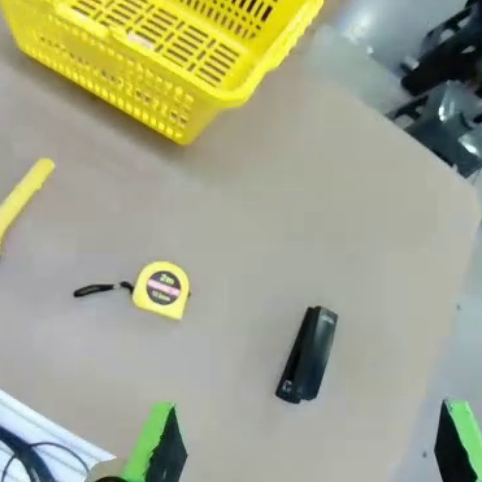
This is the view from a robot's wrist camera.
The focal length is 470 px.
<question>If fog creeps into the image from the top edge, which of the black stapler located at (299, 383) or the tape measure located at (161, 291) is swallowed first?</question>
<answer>the tape measure</answer>
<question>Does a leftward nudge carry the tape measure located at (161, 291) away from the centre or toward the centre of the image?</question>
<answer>away from the centre</answer>
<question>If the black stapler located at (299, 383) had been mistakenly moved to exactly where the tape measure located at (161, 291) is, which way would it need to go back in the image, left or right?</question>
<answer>right</answer>
